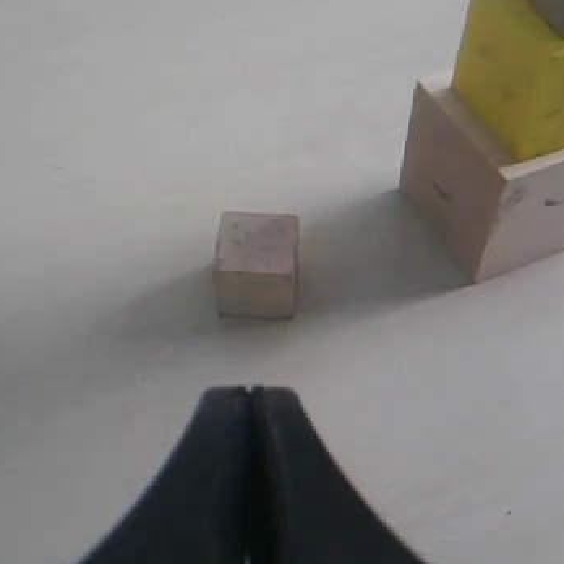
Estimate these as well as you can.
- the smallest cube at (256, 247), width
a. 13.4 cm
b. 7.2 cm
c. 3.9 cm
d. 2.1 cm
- c. 3.9 cm
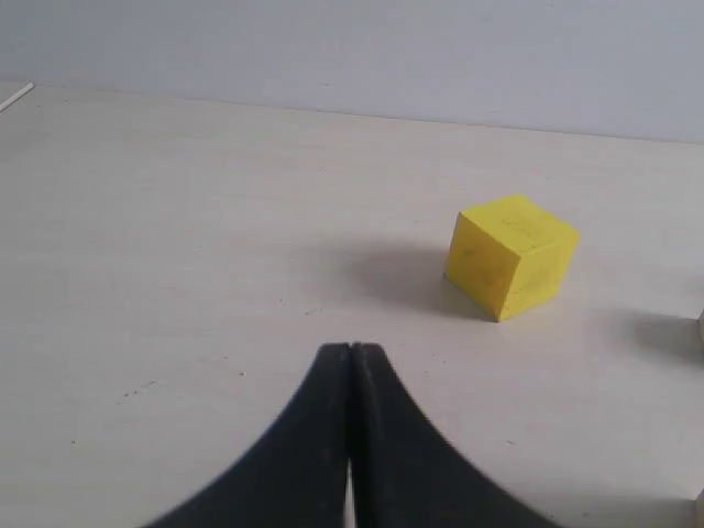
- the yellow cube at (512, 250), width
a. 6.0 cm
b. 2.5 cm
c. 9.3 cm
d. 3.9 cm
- c. 9.3 cm
